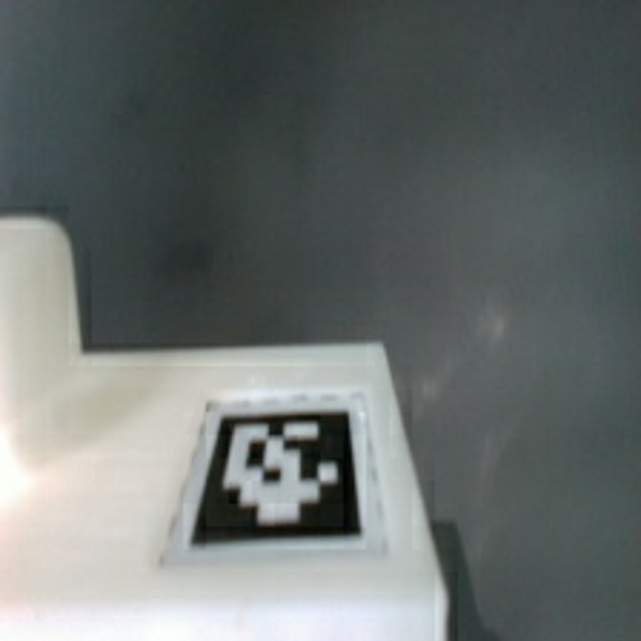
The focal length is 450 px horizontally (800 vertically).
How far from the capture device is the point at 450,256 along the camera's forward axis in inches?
6.16

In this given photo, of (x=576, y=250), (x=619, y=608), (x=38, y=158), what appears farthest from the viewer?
(x=619, y=608)

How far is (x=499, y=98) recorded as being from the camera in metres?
0.149

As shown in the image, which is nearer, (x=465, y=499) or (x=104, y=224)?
(x=104, y=224)

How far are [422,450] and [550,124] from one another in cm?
7.7

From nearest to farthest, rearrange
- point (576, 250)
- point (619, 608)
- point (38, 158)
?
1. point (38, 158)
2. point (576, 250)
3. point (619, 608)

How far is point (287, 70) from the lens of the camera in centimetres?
13.9

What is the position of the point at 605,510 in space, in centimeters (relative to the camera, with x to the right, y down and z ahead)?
(11.5, 4.5, 18.5)

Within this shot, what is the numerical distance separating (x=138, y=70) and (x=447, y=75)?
95 millimetres

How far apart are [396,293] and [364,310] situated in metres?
0.011

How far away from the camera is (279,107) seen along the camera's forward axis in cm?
14.0

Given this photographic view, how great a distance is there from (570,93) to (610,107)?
16 millimetres

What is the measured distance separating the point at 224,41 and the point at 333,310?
0.193 ft

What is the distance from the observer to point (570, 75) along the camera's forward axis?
150 mm

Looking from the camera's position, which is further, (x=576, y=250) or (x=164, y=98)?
(x=576, y=250)

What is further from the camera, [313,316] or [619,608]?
[619,608]

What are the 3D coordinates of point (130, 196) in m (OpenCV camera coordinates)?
(-0.060, -0.021, 0.139)

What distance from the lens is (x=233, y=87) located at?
13.7 cm

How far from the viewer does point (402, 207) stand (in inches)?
5.95

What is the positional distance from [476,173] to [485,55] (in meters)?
0.021

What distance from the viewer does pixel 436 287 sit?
15.8 centimetres

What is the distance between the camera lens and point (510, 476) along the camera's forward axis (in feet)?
0.578

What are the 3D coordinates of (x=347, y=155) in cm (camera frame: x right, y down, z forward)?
(0.7, -2.9, 14.6)
